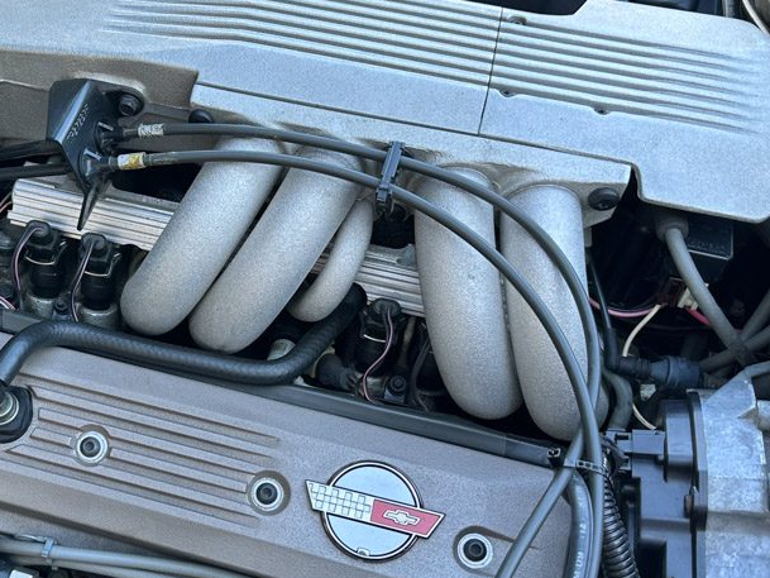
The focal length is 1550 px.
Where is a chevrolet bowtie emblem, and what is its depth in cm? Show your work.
Position in the image: (372, 510)
Edge pixels: (306, 491), (436, 529)
Apparent span = √((436 − 306)² + (529 − 491)²) = 135 px
Actual span ≈ 7.8 cm
Depth = focal length × actual span / apparent span = 1550 × 7.8 / 135 = 89.6 cm
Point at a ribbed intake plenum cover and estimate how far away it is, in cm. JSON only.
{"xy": [363, 70], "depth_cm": 92.6}
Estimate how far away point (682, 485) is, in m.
0.83
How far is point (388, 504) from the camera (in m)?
0.89
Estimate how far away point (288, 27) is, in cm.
95.2
